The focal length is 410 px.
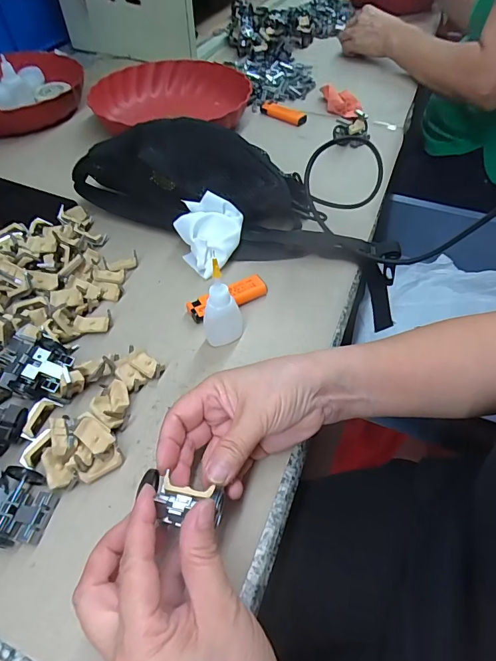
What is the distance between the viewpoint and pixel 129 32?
84.3 centimetres

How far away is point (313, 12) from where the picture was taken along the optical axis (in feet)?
3.25

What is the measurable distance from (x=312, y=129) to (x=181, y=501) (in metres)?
0.59

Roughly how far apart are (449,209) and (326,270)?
43.7 centimetres

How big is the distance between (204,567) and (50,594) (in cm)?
12.9

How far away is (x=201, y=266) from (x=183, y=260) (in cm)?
3.5

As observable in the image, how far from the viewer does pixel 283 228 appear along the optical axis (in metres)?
0.48

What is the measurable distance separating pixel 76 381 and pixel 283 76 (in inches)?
26.91

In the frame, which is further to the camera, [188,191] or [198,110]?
[198,110]

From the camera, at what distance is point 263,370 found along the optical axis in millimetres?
285

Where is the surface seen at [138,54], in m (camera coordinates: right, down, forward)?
(-0.235, -0.594, 0.876)

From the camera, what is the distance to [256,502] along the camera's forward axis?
292 millimetres

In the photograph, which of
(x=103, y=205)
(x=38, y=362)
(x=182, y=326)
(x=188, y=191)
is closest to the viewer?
(x=38, y=362)

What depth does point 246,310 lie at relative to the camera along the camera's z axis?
0.40m

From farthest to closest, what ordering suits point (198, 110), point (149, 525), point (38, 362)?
point (198, 110)
point (38, 362)
point (149, 525)

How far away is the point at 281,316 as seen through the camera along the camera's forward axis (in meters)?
0.40

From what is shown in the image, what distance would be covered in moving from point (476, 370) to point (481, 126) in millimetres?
619

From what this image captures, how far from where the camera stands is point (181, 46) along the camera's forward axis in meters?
0.82

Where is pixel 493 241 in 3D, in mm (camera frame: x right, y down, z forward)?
(443, -161, 736)

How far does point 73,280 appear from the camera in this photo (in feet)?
1.33

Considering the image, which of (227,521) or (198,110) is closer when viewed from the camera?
(227,521)

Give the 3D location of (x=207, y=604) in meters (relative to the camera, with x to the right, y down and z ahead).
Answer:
(-0.020, 0.131, 0.195)

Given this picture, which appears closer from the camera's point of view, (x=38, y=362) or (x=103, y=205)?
(x=38, y=362)
